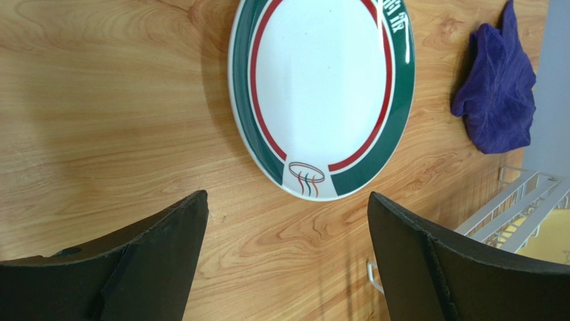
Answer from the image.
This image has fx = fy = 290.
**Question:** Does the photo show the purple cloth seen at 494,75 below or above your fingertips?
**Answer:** above

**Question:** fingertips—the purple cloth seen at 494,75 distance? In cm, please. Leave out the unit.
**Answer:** 38.5

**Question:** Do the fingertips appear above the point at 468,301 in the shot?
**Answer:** yes

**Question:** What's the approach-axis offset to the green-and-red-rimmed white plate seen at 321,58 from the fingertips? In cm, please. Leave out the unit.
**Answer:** 13.1

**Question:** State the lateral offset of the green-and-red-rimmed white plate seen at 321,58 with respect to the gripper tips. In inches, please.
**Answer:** right by 1.0

